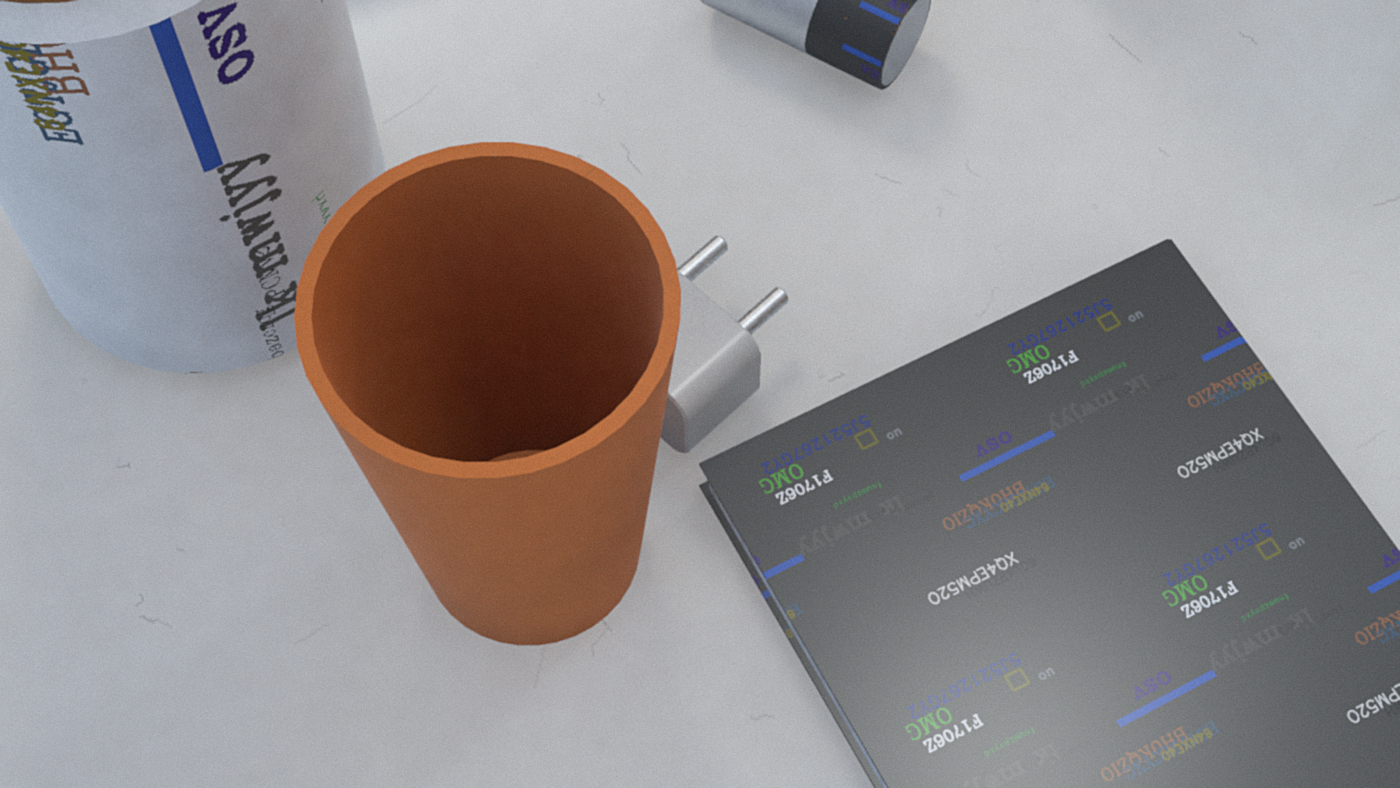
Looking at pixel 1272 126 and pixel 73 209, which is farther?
pixel 1272 126

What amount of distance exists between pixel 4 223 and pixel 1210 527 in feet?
0.93

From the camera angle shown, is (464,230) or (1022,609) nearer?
(464,230)

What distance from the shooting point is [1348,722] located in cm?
44.2

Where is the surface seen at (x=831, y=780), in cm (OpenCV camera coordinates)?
(2.7, 7.9, 45.0)

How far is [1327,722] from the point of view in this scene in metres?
0.44

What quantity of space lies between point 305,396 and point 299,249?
0.04 m

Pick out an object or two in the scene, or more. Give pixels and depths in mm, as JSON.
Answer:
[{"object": "cup", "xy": [497, 365], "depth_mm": 451}]

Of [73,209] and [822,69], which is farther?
[822,69]

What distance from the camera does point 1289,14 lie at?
0.54 metres

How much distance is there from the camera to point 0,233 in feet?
1.68

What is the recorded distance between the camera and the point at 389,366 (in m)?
0.42

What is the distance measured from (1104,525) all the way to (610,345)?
0.11 metres

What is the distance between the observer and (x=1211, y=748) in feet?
1.44

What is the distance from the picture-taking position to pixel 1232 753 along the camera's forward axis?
439 mm

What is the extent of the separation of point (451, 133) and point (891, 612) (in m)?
0.16

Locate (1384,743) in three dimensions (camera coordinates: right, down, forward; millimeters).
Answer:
(138, 70, 440)

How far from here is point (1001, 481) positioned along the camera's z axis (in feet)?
1.53
